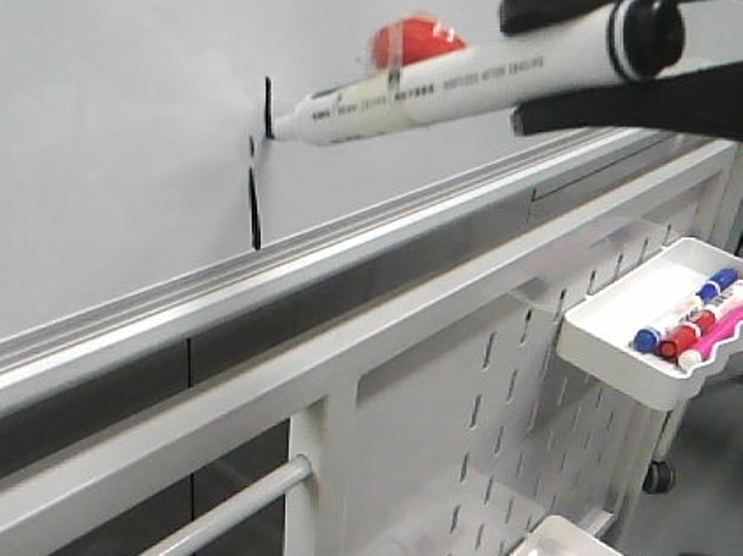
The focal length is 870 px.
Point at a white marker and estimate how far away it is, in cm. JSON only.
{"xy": [629, 41], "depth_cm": 17.2}
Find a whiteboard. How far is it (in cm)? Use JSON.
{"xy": [46, 132], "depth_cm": 21.0}
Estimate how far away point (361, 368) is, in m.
0.357
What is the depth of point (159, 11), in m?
0.221
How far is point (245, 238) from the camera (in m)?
0.279
